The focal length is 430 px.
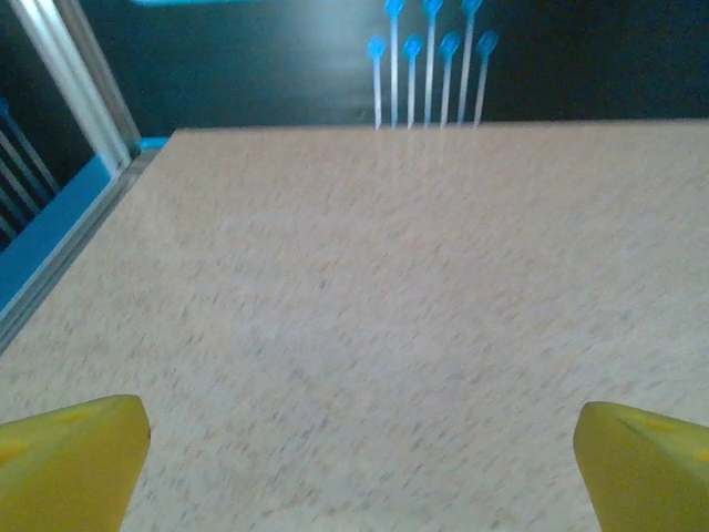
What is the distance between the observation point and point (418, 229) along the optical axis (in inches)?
14.34

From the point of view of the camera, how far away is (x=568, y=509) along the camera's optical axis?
210mm

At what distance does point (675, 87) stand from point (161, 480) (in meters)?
0.567

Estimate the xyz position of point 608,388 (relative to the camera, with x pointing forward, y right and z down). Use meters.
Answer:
(0.252, 0.150, 0.073)

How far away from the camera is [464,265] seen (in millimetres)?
331

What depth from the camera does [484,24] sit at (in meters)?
0.416

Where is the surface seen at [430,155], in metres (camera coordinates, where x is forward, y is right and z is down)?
(0.445, 0.078, -0.113)

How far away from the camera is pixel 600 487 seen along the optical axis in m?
0.079

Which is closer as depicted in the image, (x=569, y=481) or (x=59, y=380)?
(x=569, y=481)

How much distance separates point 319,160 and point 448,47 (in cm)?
17.3

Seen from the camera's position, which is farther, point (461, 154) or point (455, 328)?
point (461, 154)

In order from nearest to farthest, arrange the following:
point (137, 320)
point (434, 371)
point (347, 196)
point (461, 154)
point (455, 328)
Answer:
point (434, 371), point (455, 328), point (137, 320), point (347, 196), point (461, 154)

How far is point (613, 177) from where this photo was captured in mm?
395

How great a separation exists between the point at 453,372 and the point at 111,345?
23.7cm

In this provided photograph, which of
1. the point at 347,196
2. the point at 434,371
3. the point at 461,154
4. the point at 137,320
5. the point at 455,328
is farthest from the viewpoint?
the point at 461,154

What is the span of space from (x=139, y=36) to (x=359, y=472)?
0.482m

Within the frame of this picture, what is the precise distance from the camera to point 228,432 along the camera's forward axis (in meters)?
0.251

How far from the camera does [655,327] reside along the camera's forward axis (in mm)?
279

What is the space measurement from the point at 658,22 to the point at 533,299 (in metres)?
0.313

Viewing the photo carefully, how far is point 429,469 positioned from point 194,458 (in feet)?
0.430

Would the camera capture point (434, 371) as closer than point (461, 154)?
Yes

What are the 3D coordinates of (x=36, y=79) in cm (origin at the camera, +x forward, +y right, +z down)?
(43.6, -32.6, -19.0)

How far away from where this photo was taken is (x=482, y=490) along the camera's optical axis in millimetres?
219
